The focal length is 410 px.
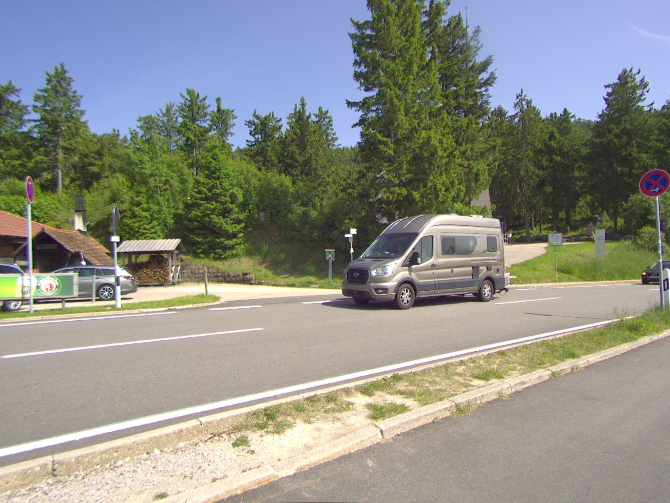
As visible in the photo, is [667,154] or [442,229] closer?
[442,229]

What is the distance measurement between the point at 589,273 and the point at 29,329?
1281 inches

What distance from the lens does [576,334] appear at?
7232 mm

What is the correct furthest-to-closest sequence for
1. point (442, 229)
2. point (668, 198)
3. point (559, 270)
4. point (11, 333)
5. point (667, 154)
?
point (667, 154) → point (668, 198) → point (559, 270) → point (442, 229) → point (11, 333)

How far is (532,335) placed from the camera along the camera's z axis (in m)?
7.21

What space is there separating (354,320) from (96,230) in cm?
3058

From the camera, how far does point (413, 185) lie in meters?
25.3

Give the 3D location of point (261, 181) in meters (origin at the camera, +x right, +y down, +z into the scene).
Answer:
(-6.00, -5.44, 33.40)

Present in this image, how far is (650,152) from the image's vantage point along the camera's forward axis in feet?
167

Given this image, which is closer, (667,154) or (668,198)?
(668,198)

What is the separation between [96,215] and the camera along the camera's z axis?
33.9 m

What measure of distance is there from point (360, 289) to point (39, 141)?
59.0 metres

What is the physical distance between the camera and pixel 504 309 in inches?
429

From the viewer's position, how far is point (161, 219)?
31.1 metres

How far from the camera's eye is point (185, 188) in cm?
3452

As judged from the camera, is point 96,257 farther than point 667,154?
No

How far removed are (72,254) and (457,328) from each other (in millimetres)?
26306

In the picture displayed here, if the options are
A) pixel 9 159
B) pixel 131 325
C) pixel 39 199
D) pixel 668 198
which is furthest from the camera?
pixel 9 159

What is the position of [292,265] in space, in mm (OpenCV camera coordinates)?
(-2886, 934, 28044)

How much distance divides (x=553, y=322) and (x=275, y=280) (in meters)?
19.0

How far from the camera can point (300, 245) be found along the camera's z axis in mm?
29840

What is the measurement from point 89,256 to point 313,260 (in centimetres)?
1432

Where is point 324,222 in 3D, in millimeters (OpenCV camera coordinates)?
(-803, -2085, 31054)
